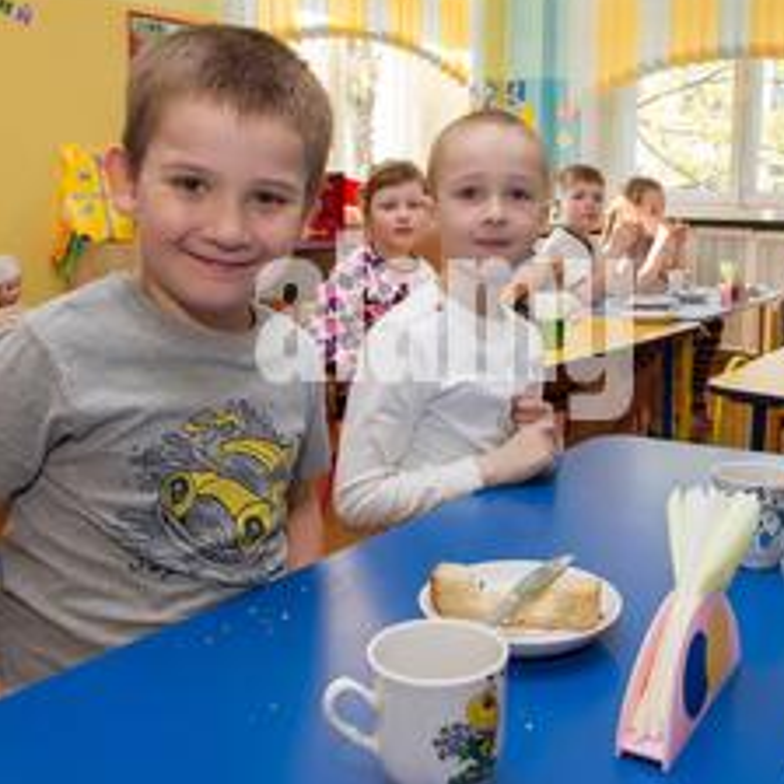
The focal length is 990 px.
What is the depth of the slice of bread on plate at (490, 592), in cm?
89.4
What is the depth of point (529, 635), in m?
0.898
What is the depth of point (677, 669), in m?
0.749
